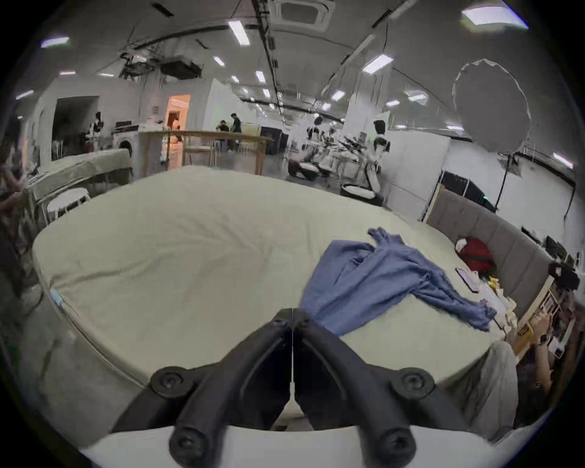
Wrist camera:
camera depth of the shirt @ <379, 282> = 35.7 cm.
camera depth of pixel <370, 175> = 251.0 cm.
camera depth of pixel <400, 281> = 36.8 cm.
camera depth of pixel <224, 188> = 74.1 cm.
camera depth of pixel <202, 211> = 49.2 cm.
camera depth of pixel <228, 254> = 34.6 cm.
